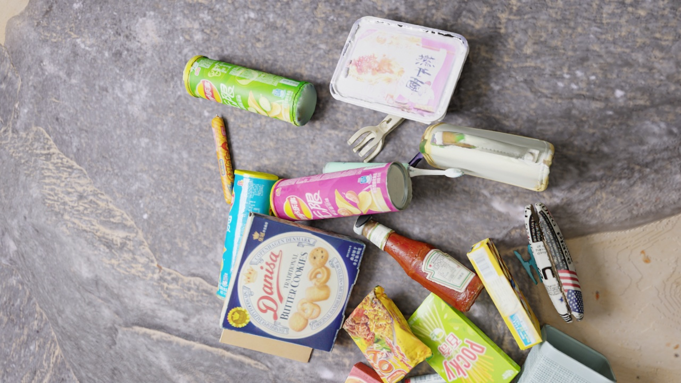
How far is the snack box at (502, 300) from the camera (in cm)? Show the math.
Edge pixels: (476, 243), (535, 345)
Real size parallel to the image plane ≈ 16.0 cm
Size in the image = √((535 − 476)² + (345 − 243)²) = 118 px
Focal length ≈ 490 px
Distance = focal length × real size / size in the image = 490 × 16.0 / 118 = 66.4 cm
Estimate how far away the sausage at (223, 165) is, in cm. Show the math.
Edge pixels: (216, 115), (231, 203)
Real size parallel to the image plane ≈ 15.4 cm
Size in the image = √((231 − 216)² + (203 − 115)²) = 89 px
Distance = focal length × real size / size in the image = 490 × 15.4 / 89 = 84.8 cm
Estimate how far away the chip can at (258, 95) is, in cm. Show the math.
Edge pixels: (184, 70), (315, 107)
Real size parallel to the image plane ≈ 22.2 cm
Size in the image = √((315 − 184)² + (107 − 70)²) = 136 px
Distance = focal length × real size / size in the image = 490 × 22.2 / 136 = 80.0 cm
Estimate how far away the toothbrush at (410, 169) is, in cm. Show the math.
Edge pixels: (324, 167), (463, 172)
Real size parallel to the image plane ≈ 20.5 cm
Size in the image = √((463 − 324)² + (172 − 167)²) = 139 px
Distance = focal length × real size / size in the image = 490 × 20.5 / 139 = 72.3 cm
